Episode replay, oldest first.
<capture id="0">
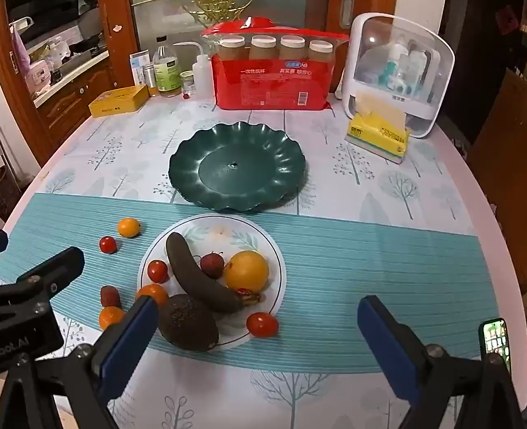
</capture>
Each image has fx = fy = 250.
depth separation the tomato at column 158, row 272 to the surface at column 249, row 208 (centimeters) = 6.5
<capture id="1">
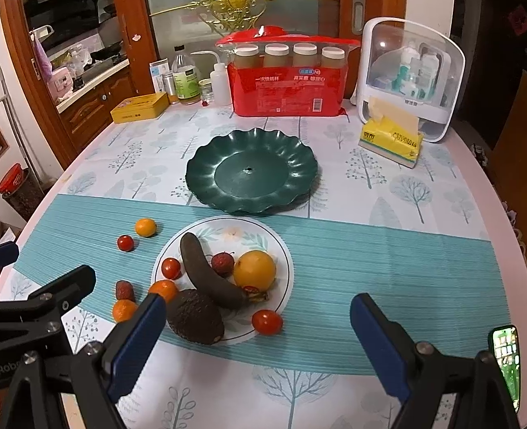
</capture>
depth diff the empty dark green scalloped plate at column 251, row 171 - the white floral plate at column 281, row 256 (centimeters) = 11.3
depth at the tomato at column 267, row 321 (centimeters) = 26.4
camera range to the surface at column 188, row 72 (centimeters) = 63.8
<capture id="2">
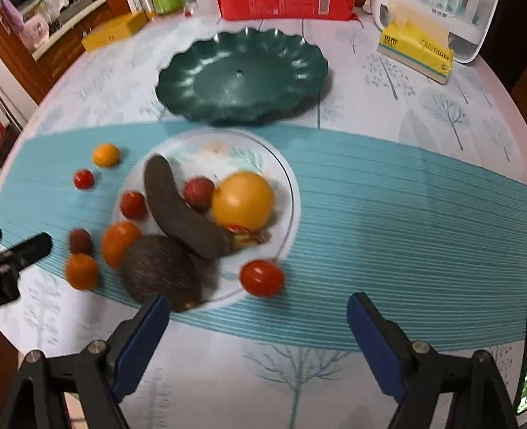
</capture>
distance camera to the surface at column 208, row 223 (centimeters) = 20.6
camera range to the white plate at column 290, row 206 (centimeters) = 23.8
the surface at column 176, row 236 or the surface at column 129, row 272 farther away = surface at column 176, row 236
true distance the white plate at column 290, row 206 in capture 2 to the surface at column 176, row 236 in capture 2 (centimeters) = 10.9
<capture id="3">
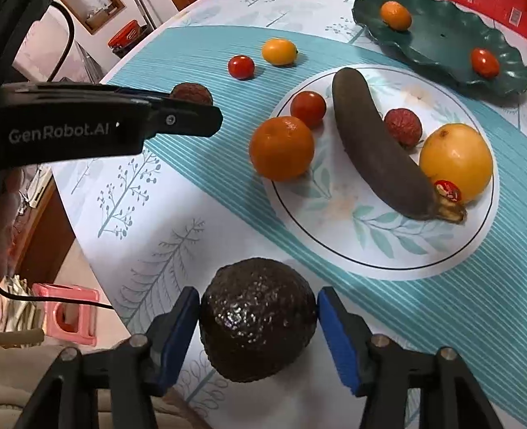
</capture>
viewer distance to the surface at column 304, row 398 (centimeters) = 12.5
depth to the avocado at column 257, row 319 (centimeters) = 9.8
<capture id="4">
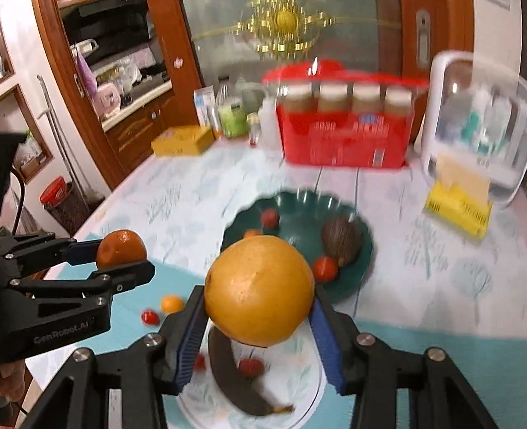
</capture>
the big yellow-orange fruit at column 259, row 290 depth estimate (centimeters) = 9.6
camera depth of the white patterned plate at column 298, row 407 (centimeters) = 23.2
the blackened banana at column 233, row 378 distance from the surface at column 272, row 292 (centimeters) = 22.2
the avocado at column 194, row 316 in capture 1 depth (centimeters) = 24.3
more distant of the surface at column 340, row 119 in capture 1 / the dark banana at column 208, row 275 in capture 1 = surface at column 340, row 119 in capture 1
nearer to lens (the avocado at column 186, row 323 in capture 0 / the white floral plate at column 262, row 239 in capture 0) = avocado
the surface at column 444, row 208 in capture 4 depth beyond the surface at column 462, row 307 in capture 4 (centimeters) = 9.1
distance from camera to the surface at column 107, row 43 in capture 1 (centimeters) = 166.4
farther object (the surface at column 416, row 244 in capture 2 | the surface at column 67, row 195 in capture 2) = surface at column 67, row 195 in capture 2
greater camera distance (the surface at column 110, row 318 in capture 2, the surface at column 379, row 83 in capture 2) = surface at column 379, row 83 in capture 2
